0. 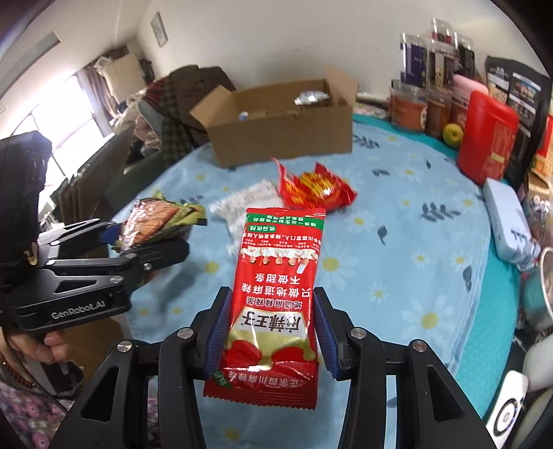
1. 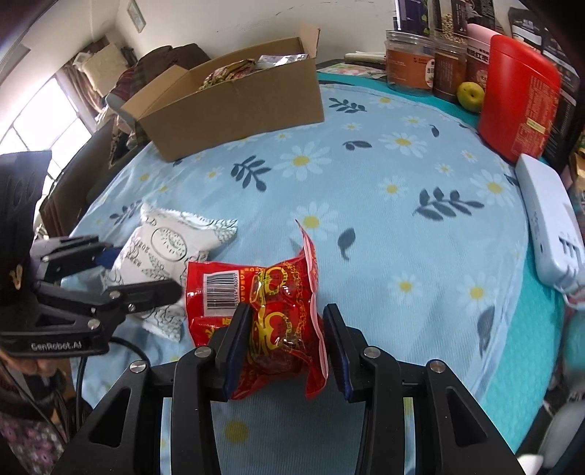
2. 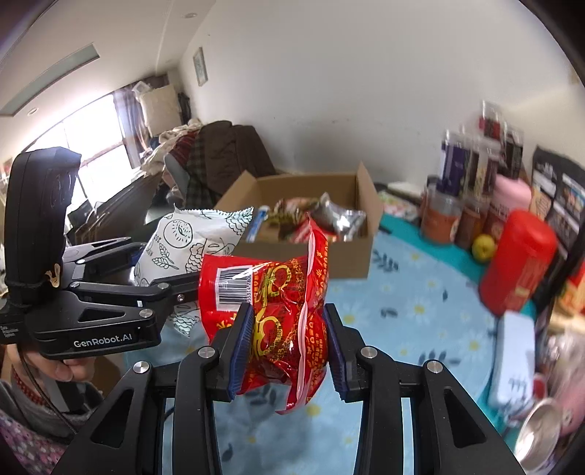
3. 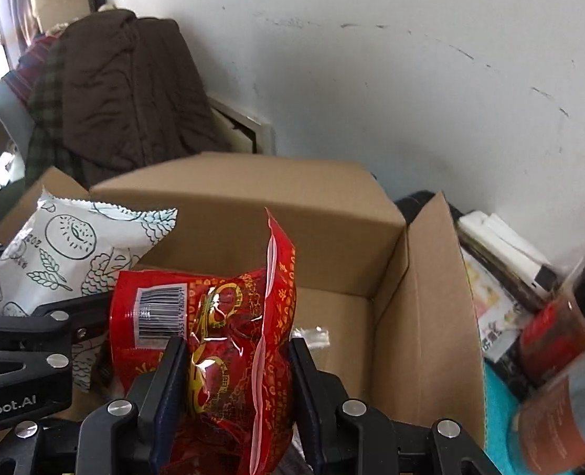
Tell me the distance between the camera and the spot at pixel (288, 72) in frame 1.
approximately 18.2 centimetres
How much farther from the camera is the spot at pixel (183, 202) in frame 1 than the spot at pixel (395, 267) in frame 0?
3.9 centimetres
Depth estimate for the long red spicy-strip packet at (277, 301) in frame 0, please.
approximately 11.4 centimetres
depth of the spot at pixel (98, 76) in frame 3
approximately 50.0 centimetres
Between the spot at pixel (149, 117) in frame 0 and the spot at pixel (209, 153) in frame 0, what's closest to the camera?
the spot at pixel (209, 153) in frame 0
